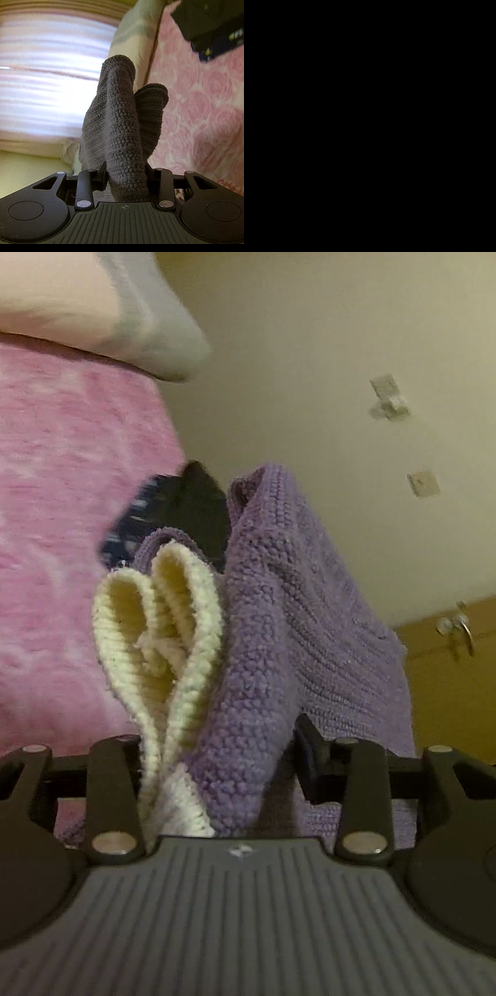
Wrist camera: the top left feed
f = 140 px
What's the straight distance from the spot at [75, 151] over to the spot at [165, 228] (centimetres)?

222.4 cm

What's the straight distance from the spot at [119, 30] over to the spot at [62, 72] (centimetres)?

107.1 cm

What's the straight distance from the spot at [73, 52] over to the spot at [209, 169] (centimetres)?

188.3 cm

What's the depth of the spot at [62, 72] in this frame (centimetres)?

167.6 cm

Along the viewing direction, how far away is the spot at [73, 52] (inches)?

62.8 in

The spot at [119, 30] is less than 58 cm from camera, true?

No

